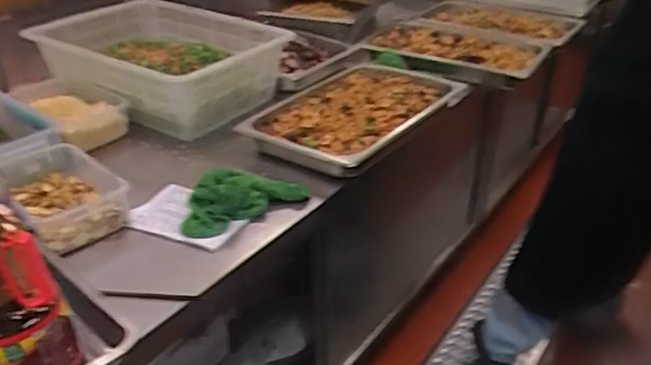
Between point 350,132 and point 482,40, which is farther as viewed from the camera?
point 482,40

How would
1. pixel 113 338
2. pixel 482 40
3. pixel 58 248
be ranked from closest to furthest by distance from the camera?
pixel 113 338 → pixel 58 248 → pixel 482 40

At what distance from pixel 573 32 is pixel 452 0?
494 mm

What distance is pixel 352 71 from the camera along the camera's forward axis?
1.515 meters

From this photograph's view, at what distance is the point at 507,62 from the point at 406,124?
0.540 metres

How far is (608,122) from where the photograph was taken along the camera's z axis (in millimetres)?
1297

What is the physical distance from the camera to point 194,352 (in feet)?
3.542

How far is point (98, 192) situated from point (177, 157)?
238 mm

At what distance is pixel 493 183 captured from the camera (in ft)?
7.421

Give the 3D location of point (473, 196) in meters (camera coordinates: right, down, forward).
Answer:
(0.538, 0.050, 2.108)

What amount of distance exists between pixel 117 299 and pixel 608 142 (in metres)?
1.088

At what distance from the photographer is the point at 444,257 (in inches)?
80.04

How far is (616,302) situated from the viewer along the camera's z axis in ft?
5.507

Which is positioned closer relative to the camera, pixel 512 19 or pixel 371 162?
pixel 371 162

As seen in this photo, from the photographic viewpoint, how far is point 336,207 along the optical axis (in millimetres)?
1147

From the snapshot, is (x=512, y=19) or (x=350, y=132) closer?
(x=350, y=132)

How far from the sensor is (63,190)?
1.125 metres

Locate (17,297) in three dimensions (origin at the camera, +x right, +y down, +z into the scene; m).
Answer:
(-0.355, 0.133, 0.695)

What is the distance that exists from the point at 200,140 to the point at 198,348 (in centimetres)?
47.9

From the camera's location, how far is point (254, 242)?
1.018m

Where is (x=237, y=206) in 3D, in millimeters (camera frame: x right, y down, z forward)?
(-159, 44, 1079)

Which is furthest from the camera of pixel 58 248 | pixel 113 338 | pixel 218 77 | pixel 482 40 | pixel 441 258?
pixel 441 258

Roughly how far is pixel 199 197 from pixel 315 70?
1.946ft
